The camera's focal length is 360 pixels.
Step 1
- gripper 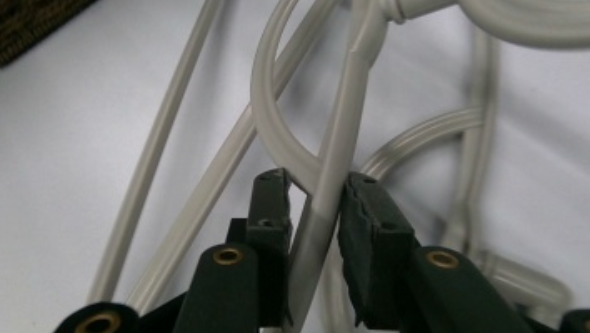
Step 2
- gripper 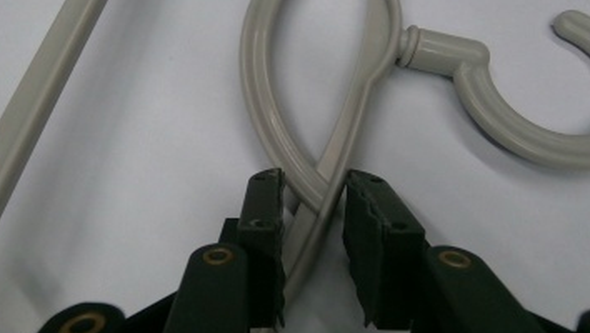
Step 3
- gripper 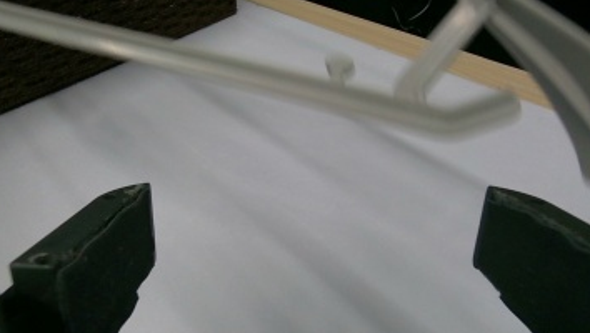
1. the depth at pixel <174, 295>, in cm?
~20.6 cm.
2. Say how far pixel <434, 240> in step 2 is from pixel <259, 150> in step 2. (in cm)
~5.9 cm.
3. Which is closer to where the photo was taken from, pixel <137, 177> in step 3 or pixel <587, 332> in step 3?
Pixel <587, 332> in step 3.
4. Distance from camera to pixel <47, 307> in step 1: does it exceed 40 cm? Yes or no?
No.
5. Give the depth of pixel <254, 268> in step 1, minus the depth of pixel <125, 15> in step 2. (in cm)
-6.9 cm.
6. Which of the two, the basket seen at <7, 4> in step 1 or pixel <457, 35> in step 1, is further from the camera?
The basket seen at <7, 4> in step 1.
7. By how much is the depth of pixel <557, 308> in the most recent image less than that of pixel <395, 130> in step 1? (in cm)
8.7 cm.
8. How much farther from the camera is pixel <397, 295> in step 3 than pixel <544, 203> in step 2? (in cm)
9.5 cm.
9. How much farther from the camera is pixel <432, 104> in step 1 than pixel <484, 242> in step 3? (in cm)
7.0 cm.
